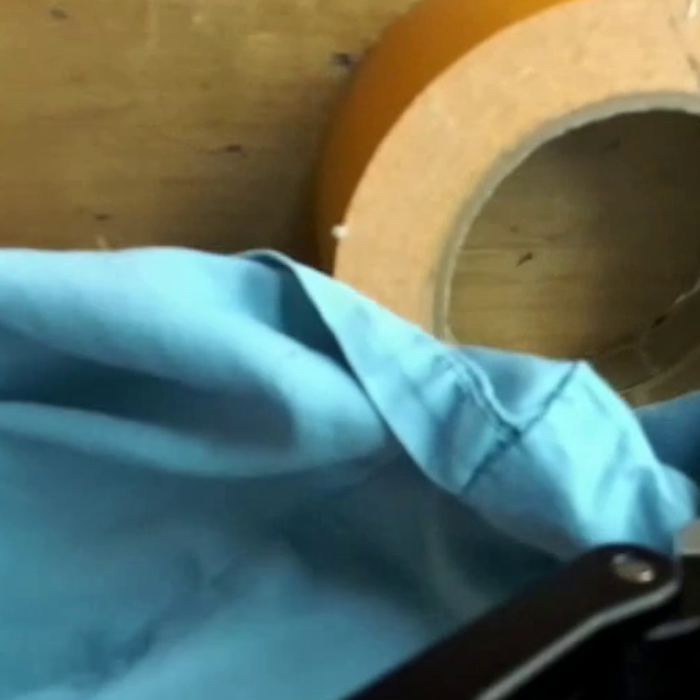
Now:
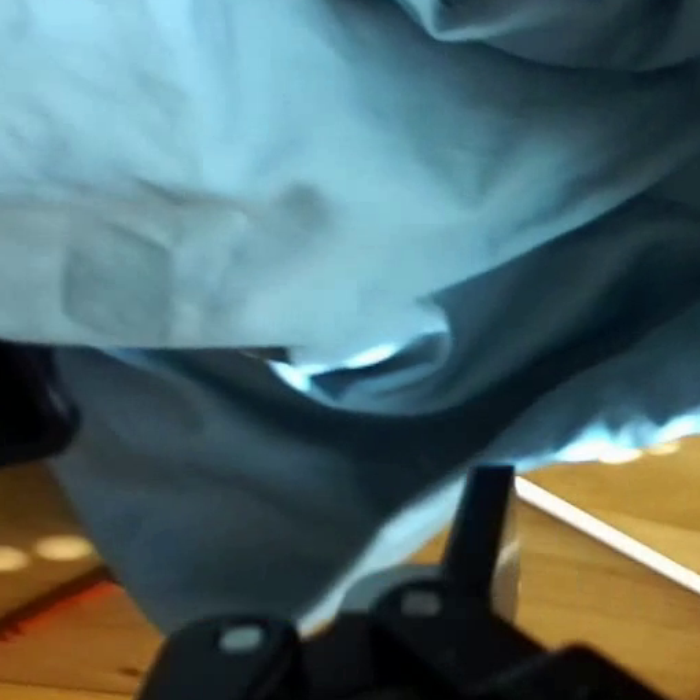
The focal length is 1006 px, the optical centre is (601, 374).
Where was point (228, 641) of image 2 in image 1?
on the gripper
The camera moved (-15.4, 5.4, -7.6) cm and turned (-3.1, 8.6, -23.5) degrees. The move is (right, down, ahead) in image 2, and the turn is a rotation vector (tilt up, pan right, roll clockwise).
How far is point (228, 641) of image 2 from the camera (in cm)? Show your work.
In image 1: it moves with the camera, so can't triangulate
Estimated depth ≈ 10.6 cm
